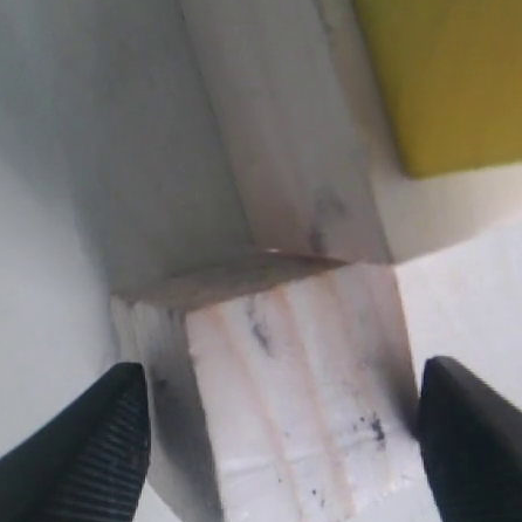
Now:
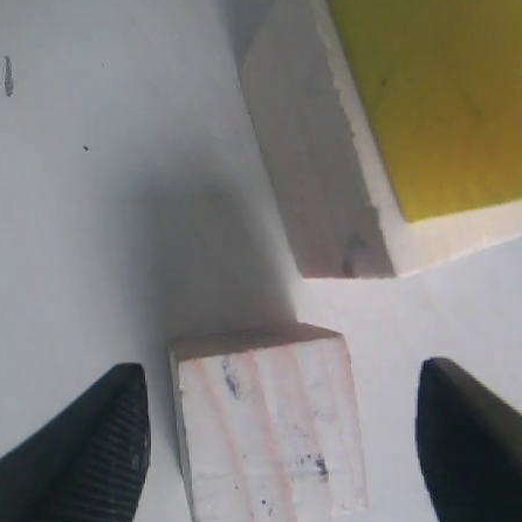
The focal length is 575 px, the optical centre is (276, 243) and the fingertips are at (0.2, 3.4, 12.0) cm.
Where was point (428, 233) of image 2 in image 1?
[437, 196]
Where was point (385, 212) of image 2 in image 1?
[378, 162]
